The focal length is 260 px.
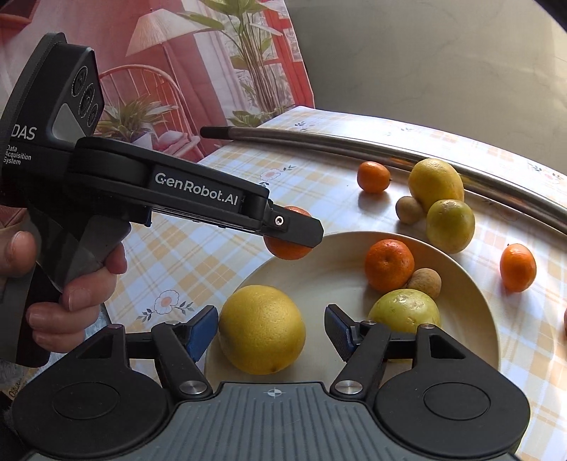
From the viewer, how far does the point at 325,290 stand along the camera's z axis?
219 mm

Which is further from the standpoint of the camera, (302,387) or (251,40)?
(251,40)

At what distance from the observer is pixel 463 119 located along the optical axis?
0.961 meters

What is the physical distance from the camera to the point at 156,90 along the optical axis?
0.658m

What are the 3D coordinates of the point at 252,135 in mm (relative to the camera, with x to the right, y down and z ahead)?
(-37, -220, 485)

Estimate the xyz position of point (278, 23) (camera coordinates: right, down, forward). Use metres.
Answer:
(0.026, -0.834, 0.722)

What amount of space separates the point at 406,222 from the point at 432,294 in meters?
0.093

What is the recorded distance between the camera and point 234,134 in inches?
20.57

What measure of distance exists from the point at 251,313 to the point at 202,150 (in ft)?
2.791

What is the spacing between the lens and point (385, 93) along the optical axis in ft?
3.988

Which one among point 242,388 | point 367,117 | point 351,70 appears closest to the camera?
point 242,388

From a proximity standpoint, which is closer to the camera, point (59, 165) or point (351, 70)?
point (59, 165)

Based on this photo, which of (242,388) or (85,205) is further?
(85,205)

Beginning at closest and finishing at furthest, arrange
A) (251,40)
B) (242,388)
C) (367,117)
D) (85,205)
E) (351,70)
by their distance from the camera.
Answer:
(242,388) < (85,205) < (367,117) < (251,40) < (351,70)

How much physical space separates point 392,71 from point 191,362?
1565 millimetres

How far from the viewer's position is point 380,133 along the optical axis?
16.08 inches

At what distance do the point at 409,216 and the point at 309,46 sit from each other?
1.650 metres

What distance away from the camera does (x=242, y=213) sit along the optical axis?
0.373 ft

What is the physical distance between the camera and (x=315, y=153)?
15.78 inches

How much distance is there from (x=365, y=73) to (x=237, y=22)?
89.0cm

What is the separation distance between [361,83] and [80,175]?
5.378 ft

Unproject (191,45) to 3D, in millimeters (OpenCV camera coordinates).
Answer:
(-253, -647, 635)

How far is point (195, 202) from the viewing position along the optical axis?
9.6 cm
